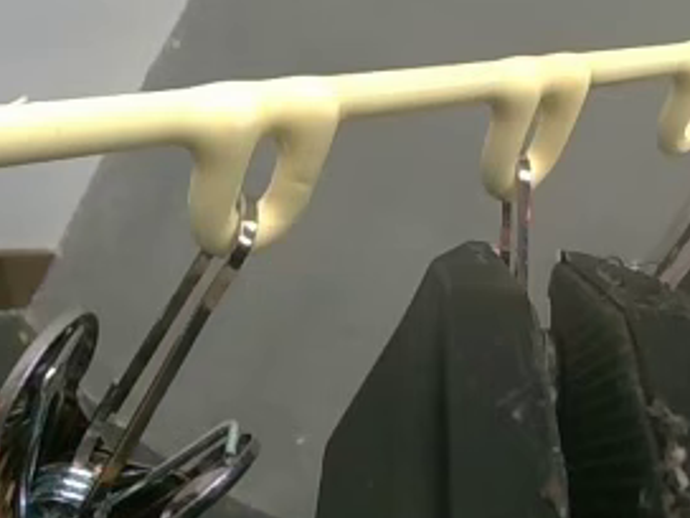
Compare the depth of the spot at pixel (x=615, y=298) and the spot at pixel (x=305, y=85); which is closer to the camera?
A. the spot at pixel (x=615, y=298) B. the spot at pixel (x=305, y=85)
A.

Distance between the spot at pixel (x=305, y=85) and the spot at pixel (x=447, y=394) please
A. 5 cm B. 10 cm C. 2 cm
A.

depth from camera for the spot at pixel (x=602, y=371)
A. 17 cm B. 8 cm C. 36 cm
B.

